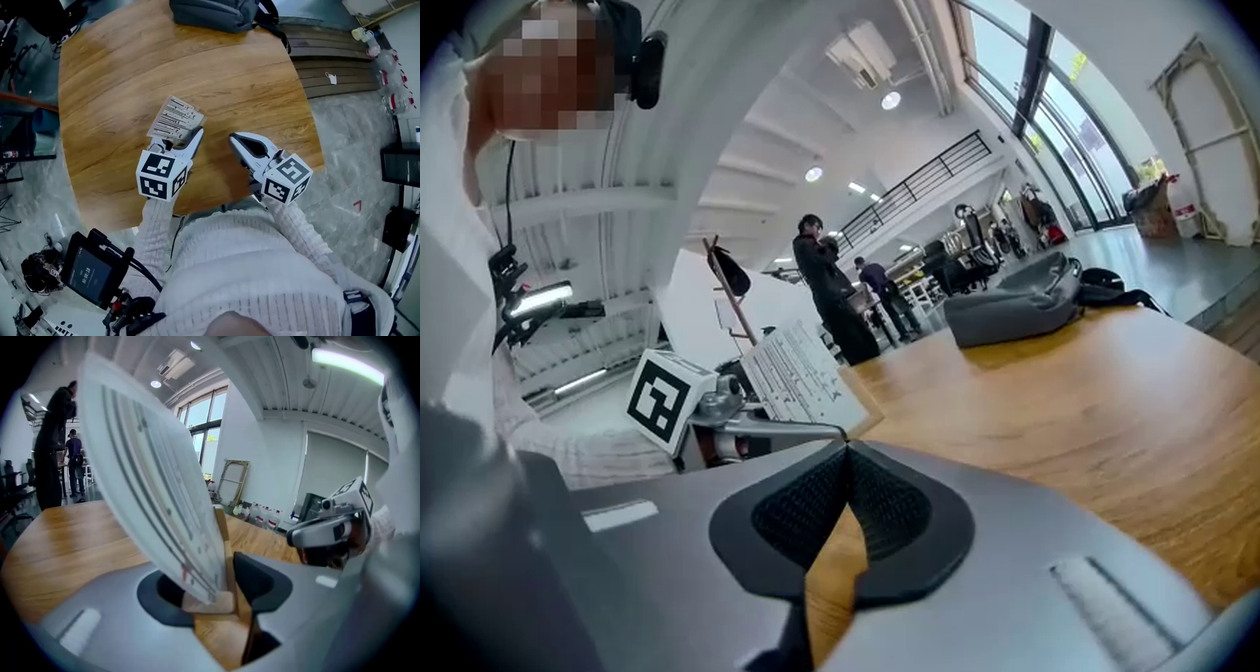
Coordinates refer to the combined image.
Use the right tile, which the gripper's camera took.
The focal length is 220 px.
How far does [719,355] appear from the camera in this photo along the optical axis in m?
2.985

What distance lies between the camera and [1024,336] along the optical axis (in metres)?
0.360

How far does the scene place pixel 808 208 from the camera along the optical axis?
5.996 m

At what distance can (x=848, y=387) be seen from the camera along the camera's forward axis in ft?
0.646

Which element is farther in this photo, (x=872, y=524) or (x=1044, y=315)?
(x=1044, y=315)

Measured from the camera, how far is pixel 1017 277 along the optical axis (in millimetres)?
607

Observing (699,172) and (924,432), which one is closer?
(924,432)

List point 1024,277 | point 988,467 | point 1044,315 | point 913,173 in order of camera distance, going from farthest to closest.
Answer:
point 913,173
point 1024,277
point 1044,315
point 988,467

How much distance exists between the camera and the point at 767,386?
219mm

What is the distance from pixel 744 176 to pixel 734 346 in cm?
427.1

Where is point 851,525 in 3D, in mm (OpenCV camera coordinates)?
(12, 224, 209)

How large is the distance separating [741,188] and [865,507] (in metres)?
6.415

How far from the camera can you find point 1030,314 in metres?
0.333

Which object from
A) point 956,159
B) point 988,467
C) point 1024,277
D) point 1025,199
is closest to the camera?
point 988,467

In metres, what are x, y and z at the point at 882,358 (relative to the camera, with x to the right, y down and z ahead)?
(0.189, 0.104, 0.953)

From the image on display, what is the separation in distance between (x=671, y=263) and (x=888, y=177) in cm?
611.1

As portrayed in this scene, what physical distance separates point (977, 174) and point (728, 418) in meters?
6.692

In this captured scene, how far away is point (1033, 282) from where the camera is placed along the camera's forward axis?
1.764ft

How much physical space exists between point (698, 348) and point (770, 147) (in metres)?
4.946

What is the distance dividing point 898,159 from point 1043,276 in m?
6.682

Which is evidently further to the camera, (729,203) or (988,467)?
(729,203)

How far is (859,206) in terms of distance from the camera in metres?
6.427

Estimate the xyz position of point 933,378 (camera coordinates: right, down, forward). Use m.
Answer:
(0.214, 0.101, 0.473)
